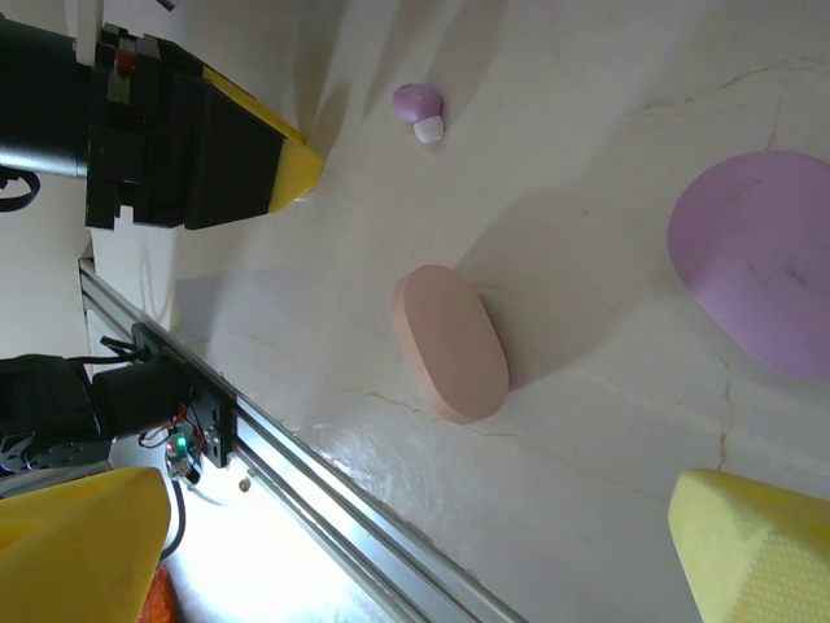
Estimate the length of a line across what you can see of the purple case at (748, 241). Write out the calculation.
True span ≈ 4.9 cm
Edges: (748, 153), (748, 352)
Span in the image = 352 - 153 = 199 px
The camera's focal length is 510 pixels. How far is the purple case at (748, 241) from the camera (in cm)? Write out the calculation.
Distance from the camera = focal length * true span / span in the image = 510 * 4.9 / 199 = 12.6 cm
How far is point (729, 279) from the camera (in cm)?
12.7
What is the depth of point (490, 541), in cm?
23.6
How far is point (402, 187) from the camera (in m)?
0.236
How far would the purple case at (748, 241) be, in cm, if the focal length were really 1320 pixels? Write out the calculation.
Distance from the camera = focal length * true span / span in the image = 1320 * 4.9 / 199 = 32.5 cm
